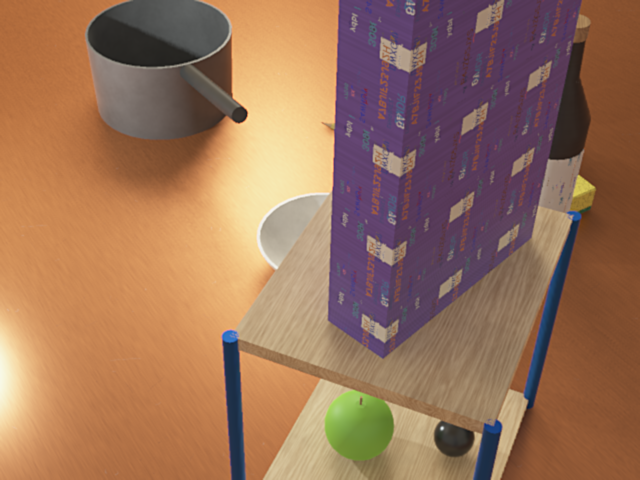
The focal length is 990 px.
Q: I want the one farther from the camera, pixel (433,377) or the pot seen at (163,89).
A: the pot seen at (163,89)
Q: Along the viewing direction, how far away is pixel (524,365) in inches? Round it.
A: around 42 inches
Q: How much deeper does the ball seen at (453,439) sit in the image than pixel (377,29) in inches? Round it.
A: around 14 inches
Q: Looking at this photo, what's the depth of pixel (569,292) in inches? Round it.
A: around 46 inches
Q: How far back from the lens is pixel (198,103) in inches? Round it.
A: around 53 inches
